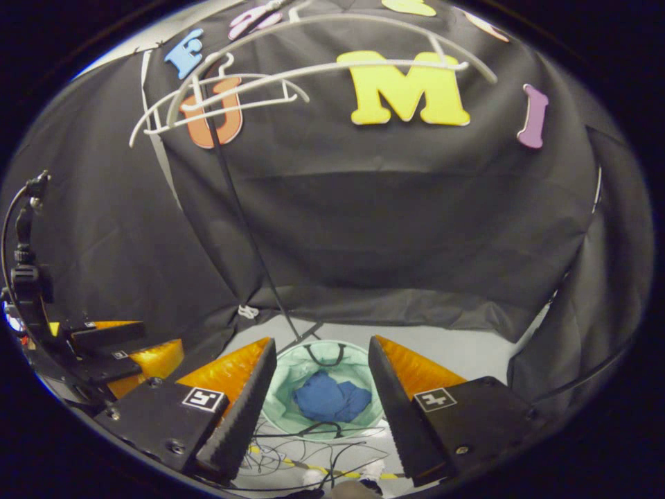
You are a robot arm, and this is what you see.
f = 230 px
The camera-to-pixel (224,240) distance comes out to 110.8 cm.
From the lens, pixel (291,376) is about 53.5 cm away.
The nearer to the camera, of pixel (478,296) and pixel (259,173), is pixel (259,173).
